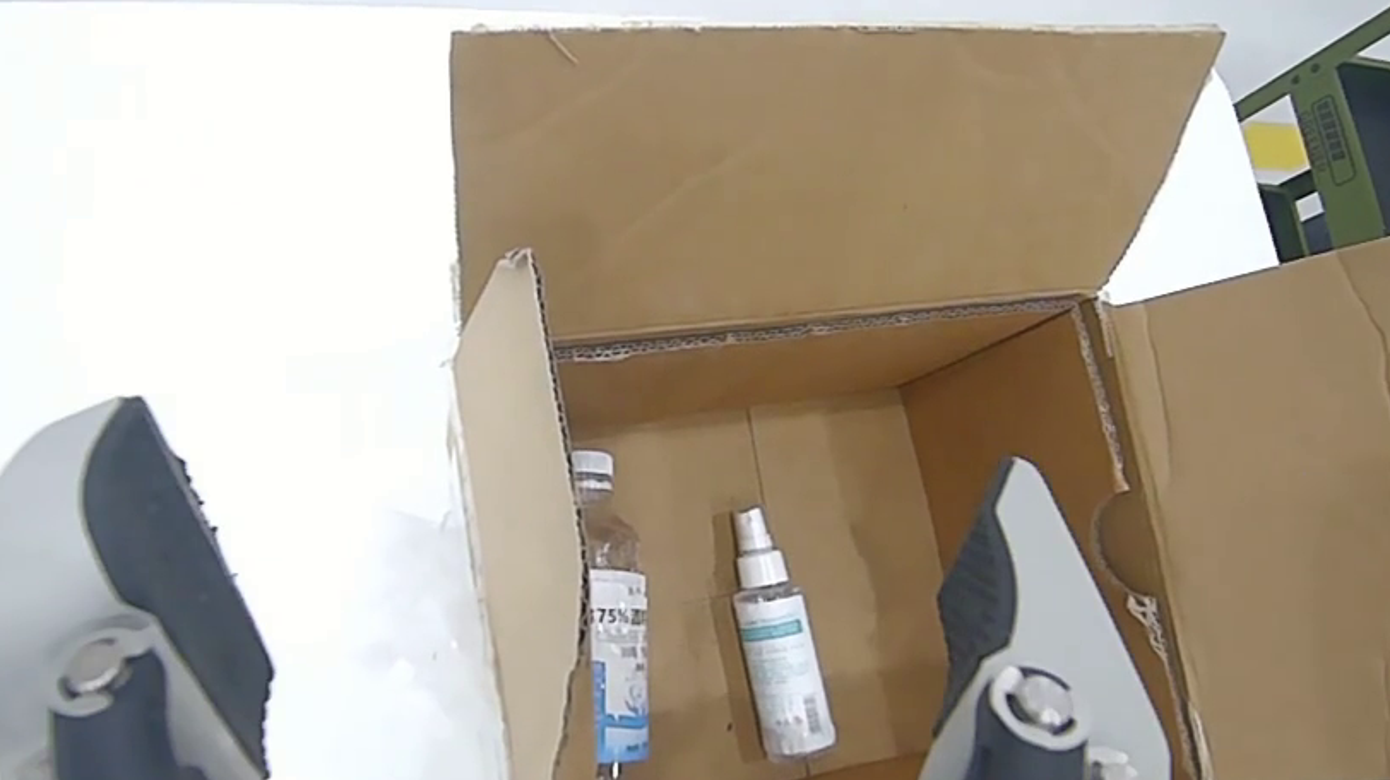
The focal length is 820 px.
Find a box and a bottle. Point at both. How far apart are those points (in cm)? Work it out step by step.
Box: pixel (808, 272), depth ≈ 33.1 cm
Bottle: pixel (778, 644), depth ≈ 44.4 cm
Gap in the image plane ≈ 18.1 cm
Depth gap = 44.4 - 33.1 = 11.3 cm
Total distance = sqrt(gap in the image plane^2 + depth gap^2) = sqrt(18.1^2 + 11.3^2) = 21.3 cm
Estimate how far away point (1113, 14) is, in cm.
151.9
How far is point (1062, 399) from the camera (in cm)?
40.0
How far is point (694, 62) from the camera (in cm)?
25.5
